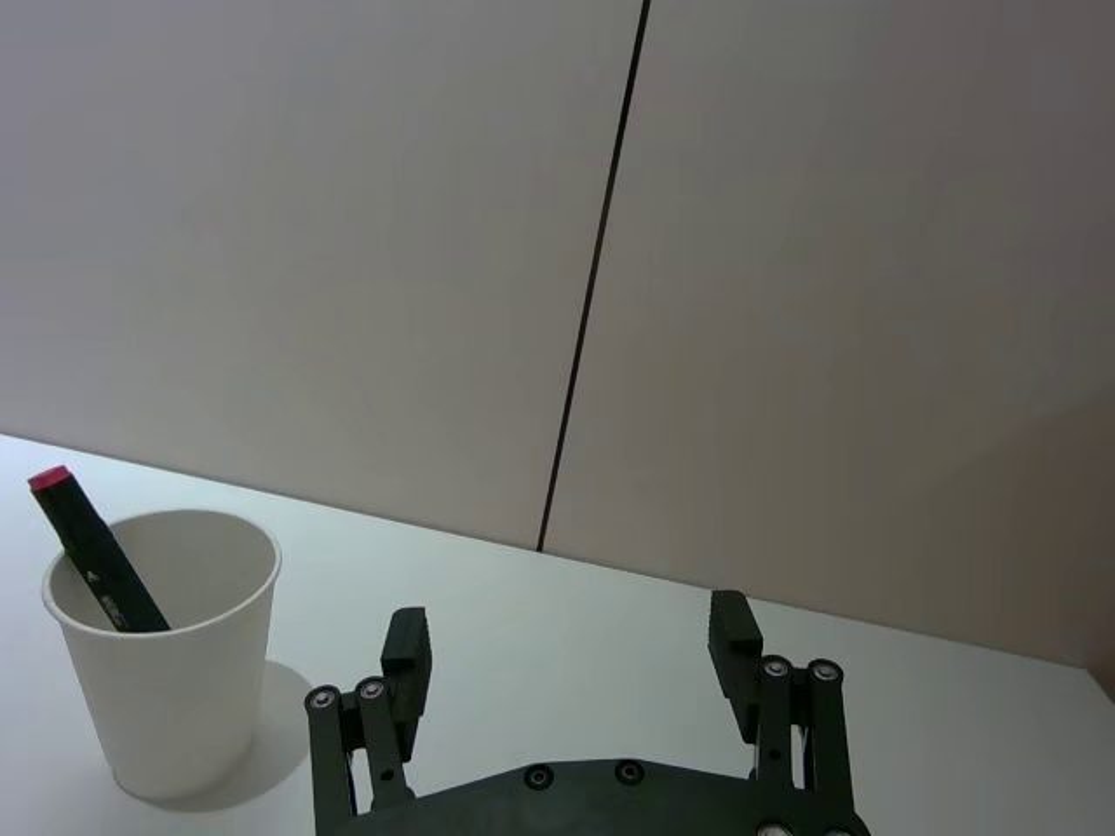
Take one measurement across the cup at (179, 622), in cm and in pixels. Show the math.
Actual size ~ 13.0 cm
Edges: (137, 516), (237, 764)
Apparent size = sqrt((237 - 137)**2 + (764 - 516)**2) = 267 px
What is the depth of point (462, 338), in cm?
46.6
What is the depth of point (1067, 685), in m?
0.488
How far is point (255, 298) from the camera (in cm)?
47.7
